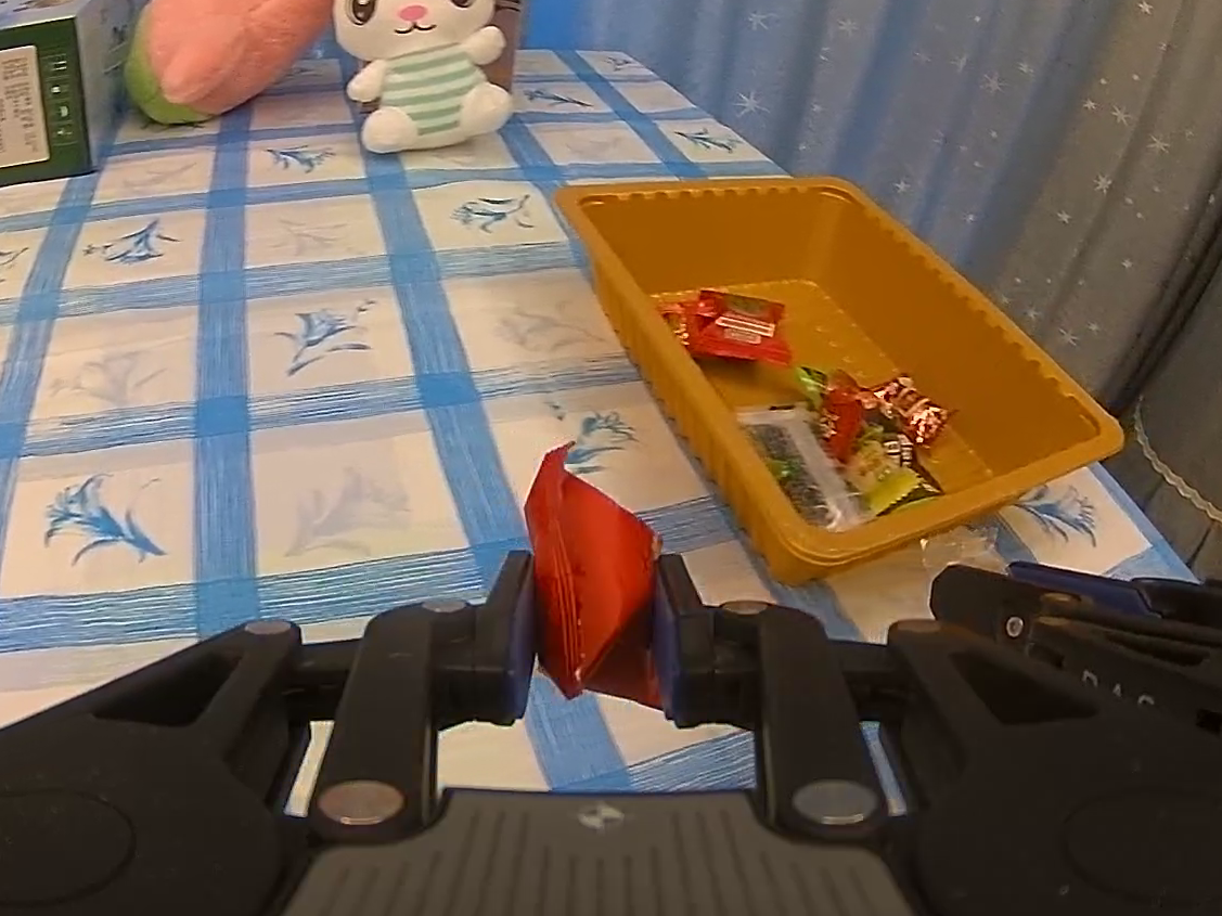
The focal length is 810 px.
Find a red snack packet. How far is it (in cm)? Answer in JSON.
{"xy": [731, 327], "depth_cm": 43.4}
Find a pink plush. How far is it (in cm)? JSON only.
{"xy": [226, 24], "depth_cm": 55.8}
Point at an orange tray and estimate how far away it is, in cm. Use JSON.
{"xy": [876, 308], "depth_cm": 49.3}
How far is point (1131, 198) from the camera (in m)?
1.07
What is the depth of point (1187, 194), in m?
1.02
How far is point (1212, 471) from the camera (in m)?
1.01
